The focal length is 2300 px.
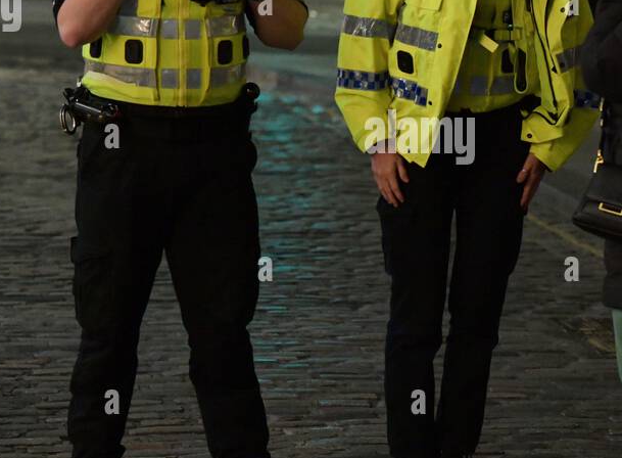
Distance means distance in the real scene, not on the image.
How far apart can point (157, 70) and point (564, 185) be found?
26.9ft

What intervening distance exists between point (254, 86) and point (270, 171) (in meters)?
8.18

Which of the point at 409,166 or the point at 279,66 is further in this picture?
the point at 279,66

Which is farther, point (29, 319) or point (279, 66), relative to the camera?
point (279, 66)

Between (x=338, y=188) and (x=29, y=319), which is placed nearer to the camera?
(x=29, y=319)

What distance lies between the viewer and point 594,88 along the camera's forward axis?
5783 mm

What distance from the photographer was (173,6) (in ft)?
20.5

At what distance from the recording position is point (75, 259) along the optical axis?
21.2 ft

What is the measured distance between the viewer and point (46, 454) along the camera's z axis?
23.7 feet

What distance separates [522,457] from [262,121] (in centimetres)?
1110

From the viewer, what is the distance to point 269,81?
72.0 feet

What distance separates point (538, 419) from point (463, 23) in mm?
2008

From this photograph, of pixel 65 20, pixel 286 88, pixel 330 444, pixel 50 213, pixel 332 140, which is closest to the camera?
pixel 65 20

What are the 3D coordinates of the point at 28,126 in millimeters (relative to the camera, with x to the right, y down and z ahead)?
(-2101, -764, 17201)

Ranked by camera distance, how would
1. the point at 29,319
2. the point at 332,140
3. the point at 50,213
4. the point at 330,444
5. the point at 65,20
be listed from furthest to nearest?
the point at 332,140
the point at 50,213
the point at 29,319
the point at 330,444
the point at 65,20

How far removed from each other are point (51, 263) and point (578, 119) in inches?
193

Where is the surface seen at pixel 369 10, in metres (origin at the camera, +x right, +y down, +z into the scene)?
(0.16, -0.61, 6.43)

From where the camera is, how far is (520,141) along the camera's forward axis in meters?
6.56

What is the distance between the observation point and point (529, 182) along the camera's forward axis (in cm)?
654

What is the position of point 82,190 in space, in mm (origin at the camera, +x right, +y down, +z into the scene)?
(-636, -107, 6435)

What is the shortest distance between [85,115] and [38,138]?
10.2 metres

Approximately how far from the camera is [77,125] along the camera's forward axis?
251 inches

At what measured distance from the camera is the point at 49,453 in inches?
285
